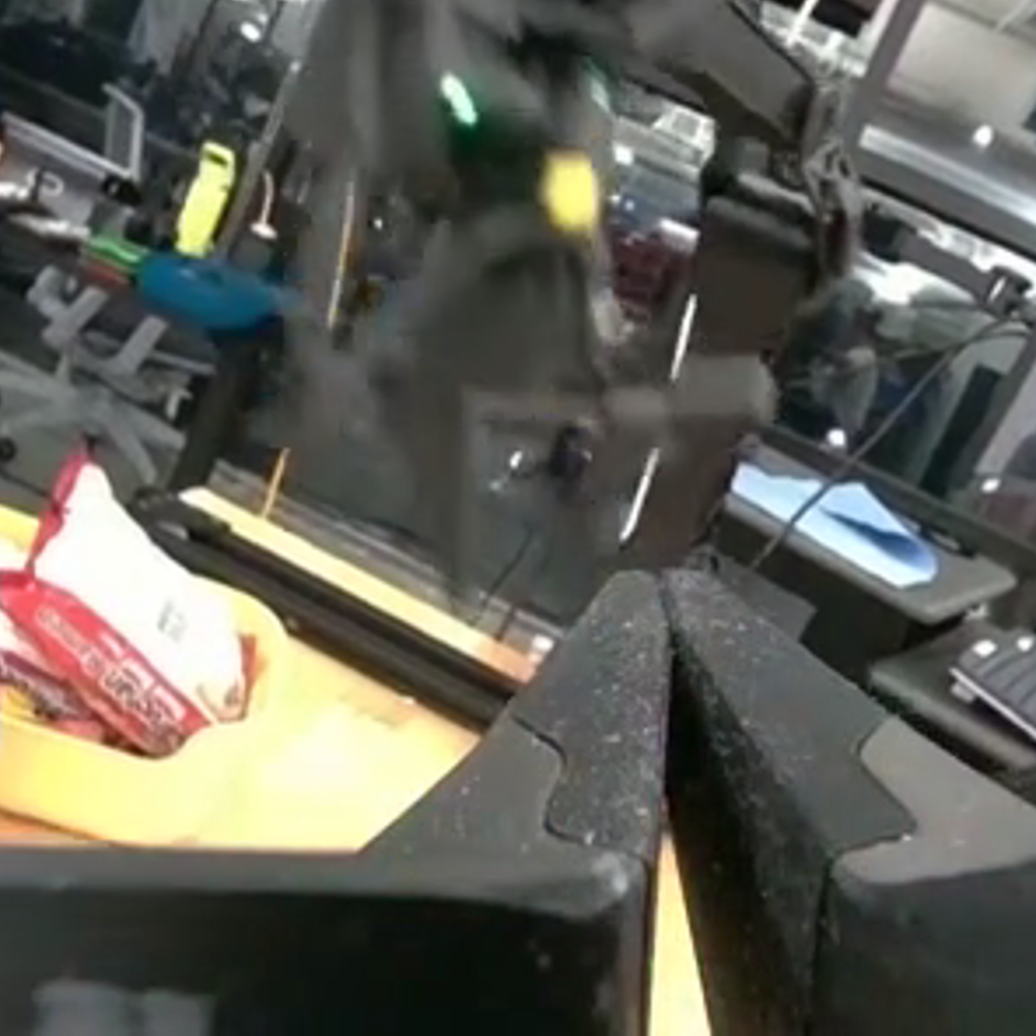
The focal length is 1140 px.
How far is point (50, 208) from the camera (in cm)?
213.6
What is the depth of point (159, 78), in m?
3.451
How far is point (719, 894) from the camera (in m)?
0.082
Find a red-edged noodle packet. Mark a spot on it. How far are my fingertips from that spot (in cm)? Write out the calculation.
Where the fingertips would meet: pixel (651, 615), depth ≈ 11.0 cm
Red-edged noodle packet: pixel (127, 621), depth ≈ 48.7 cm
Forward = object depth − fingertip depth = 48.7 − 11.0 = 37.7 cm
Right of the fingertips ≈ -19.1 cm
Down from the fingertips ≈ 6.9 cm
Straight-line distance = √(forward² + right² + down²) = √(37.7² + (-19.1)² + 6.9²) = 42.8 cm
